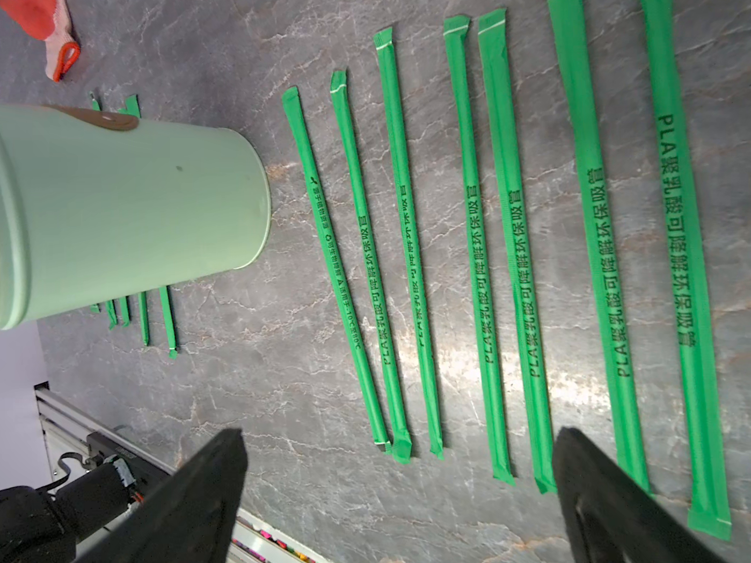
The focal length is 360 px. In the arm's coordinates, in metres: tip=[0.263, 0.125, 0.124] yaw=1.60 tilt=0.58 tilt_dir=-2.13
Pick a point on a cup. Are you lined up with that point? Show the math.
Cup: at (100, 200)
Spot straight below the gripper: (499, 318)
Error right in the image ≈ -0.176 m
Error up in the image ≈ 0.057 m
Image right, in the arm's axes = (cos(yaw), sin(yaw)) = (cos(1.60), sin(1.60)) = (-0.029, 1.000)
Image up, in the arm's axes = (-sin(yaw), cos(yaw)) = (-1.000, -0.029)
Move = error right × image right + error up × image up = -0.176 × (-0.029, 1.000) + 0.057 × (-1.000, -0.029) = (-0.052, -0.178) m
New position = tip + move = (0.263, 0.125) + (-0.052, -0.178) = (0.211, -0.053) m
Distance to move = √((-0.052)² + (-0.178)²) = 0.185 m
Lined up (within 0.02 m)? 0.185 ≥ 0.02, so no
